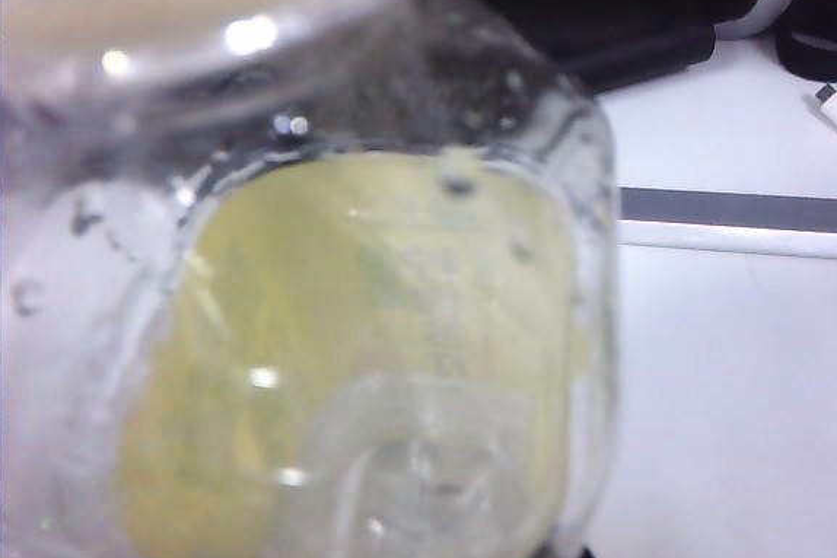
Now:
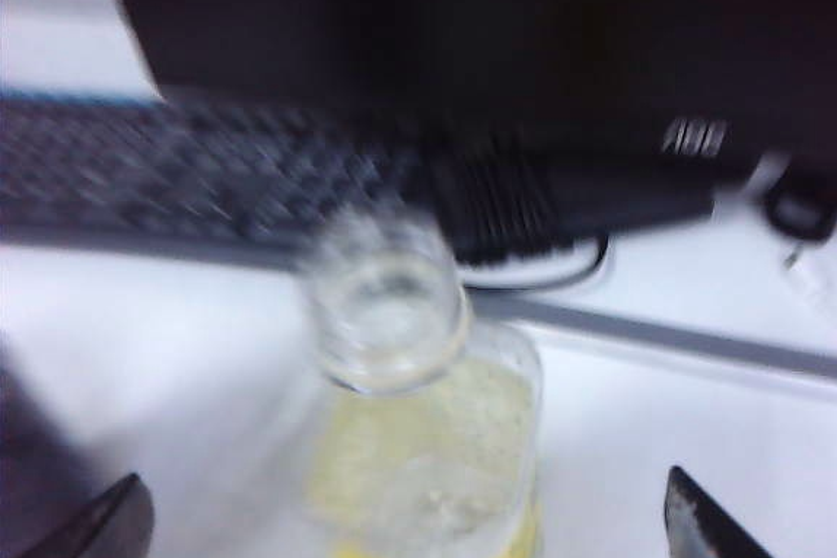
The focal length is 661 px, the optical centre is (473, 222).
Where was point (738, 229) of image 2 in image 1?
[743, 70]
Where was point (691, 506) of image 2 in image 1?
on the gripper
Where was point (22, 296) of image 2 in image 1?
out of view
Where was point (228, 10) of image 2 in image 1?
out of view
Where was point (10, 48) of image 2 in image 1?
out of view
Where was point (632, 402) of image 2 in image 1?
[642, 299]
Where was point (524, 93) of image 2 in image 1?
out of view
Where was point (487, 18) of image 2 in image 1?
out of view
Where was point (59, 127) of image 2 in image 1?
out of view
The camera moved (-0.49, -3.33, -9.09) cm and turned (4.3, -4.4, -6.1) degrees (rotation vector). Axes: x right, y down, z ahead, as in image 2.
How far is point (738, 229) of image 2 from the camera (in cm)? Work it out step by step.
In image 1: (743, 70)
Lens distortion: small
Without the rotation = (743, 70) rotated by (-4.3, 4.4, 6.1) degrees = (813, 150)
Shift in y = 150 − 229 = -79 px
Pixels from centre = 150 − 222 = -72 px
Depth = (focal length × move down − pixels from centre × move ahead) / shift = (661 × (-3.33) − (-72) × (-9.09)) / (-79) = (-2201.13 − 654.48) / (-79) = -2855.61 / (-79) = 36.1 cm
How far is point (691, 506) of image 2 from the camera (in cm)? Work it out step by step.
In image 1: it moves with the camera, so can't triangulate
Estimated depth ≈ 9.1 cm
